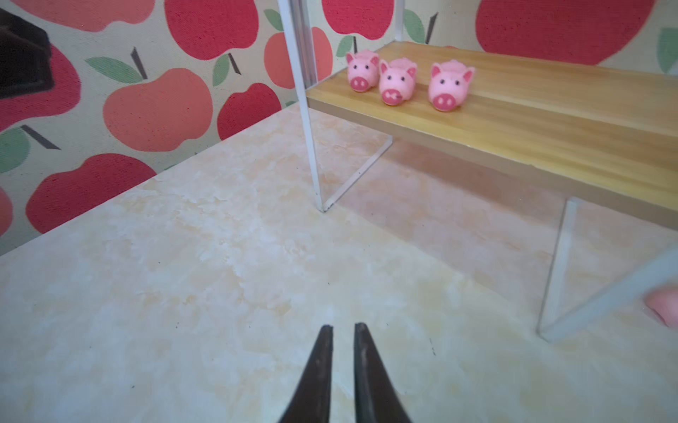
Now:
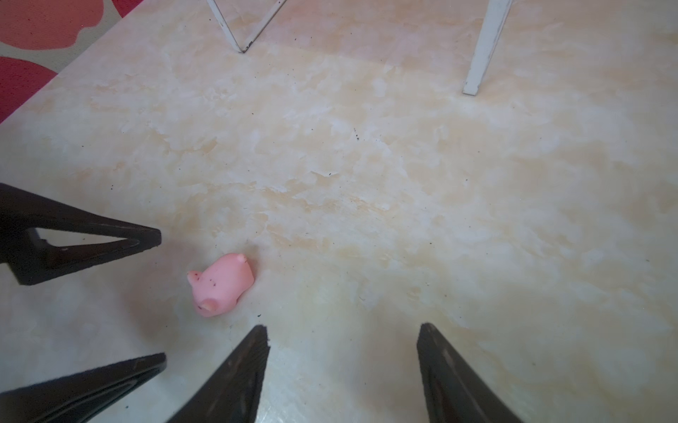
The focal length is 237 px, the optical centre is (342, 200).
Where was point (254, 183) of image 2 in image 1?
hidden
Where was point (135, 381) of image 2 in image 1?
moved
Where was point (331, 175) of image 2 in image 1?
[407, 393]
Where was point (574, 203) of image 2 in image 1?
out of view
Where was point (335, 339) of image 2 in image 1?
out of view
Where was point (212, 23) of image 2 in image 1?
[298, 171]
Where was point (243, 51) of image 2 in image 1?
[324, 210]
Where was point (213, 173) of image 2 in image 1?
[283, 345]
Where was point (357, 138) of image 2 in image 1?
[434, 352]
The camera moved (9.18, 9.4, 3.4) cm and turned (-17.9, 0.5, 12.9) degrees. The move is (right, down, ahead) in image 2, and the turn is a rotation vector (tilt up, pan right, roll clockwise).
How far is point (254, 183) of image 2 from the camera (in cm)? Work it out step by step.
Match in image 1: hidden, so can't triangulate
Estimated depth ≈ 22.5 cm
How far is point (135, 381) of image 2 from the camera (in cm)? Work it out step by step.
Match in image 1: it moved, so can't triangulate
Estimated depth ≈ 12.0 cm
